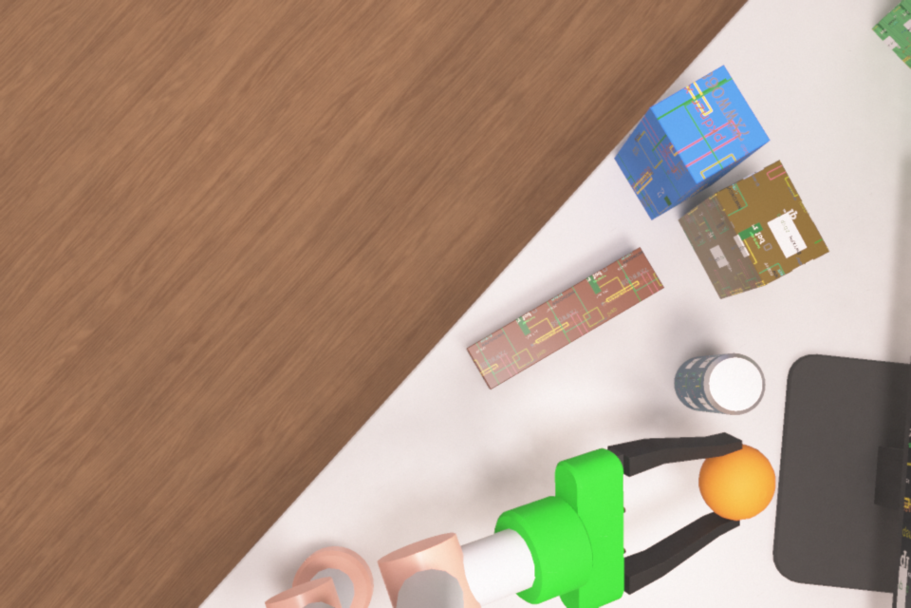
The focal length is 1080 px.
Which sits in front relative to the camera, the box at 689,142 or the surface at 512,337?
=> the box at 689,142
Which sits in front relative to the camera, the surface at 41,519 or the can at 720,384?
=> the can at 720,384
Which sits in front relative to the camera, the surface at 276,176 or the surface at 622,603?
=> the surface at 622,603
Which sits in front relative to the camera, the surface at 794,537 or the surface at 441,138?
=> the surface at 794,537
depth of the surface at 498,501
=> around 1.050 m
